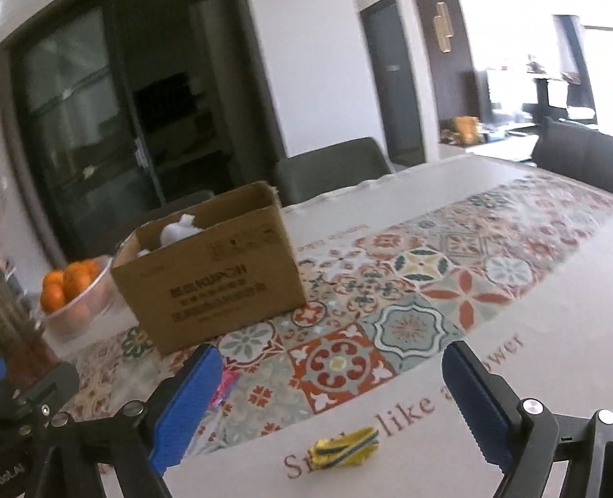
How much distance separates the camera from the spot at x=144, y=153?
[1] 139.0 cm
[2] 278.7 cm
1
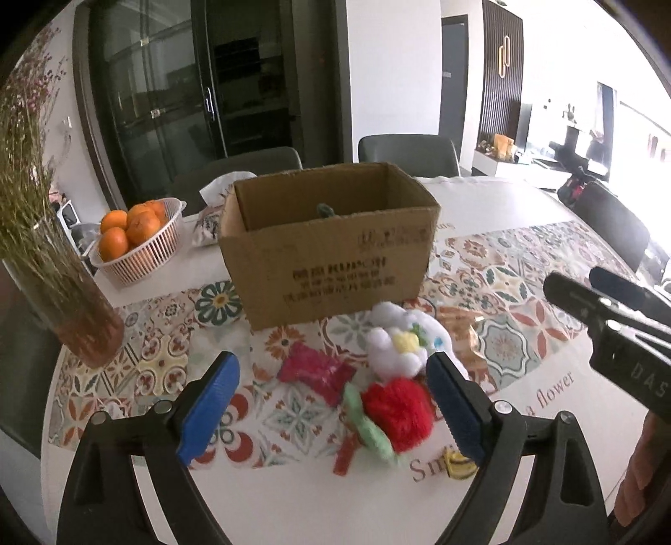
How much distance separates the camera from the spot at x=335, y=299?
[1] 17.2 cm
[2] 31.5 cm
2
